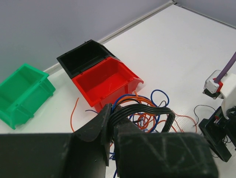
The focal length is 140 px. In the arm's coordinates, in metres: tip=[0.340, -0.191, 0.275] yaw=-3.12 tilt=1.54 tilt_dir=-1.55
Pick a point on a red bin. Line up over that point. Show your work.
Red bin: pixel (105, 79)
Spot straight below the gripper: (129, 160)
Gap right in the picture ≈ -0.069 m
Gap up in the picture ≈ 0.258 m
Picture right, in the arm's axes = (cos(yaw), sin(yaw)) = (cos(-3.12), sin(-3.12)) = (-1.000, -0.022)
Picture up, in the arm's axes = (-sin(yaw), cos(yaw)) = (0.022, -1.000)
Move = gap right * picture right + gap up * picture up = -0.069 * (-1.000, -0.022) + 0.258 * (0.022, -1.000) = (0.075, -0.256) m
New position = tip + move = (0.340, -0.191) + (0.075, -0.256) = (0.415, -0.447) m
Length of the move = sqrt(0.075^2 + (-0.256)^2) = 0.267 m
Lined up before moving (within 0.02 m)? 0.267 >= 0.02, so no
